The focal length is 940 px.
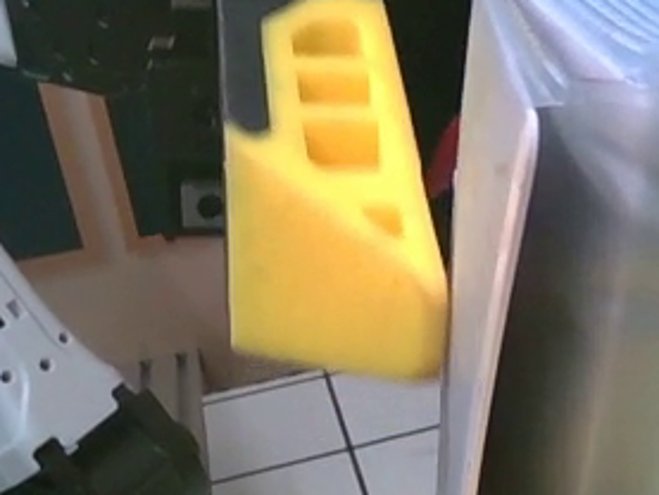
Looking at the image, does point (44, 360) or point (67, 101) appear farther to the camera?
point (67, 101)

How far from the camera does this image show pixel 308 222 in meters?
0.117

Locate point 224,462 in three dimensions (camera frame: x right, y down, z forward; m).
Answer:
(-0.072, 0.151, 0.672)

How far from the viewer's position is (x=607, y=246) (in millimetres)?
80

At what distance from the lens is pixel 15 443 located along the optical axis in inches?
17.27

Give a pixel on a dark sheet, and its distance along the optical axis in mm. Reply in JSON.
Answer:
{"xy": [619, 355], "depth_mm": 82}

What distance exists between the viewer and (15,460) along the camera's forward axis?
0.441 m

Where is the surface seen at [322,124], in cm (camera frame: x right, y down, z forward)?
(-0.1, -1.6, 12.6)

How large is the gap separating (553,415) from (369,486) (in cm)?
55.5

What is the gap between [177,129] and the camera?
187 mm

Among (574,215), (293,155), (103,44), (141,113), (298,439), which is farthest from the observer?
(141,113)

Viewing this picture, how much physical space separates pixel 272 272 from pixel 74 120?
2.095 feet

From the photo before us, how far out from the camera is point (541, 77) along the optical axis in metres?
0.083

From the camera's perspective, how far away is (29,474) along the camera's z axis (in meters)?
0.441

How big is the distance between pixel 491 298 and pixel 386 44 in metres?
0.069

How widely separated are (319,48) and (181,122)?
5.0cm

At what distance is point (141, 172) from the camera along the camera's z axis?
753 millimetres

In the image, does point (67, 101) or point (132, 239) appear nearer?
point (67, 101)
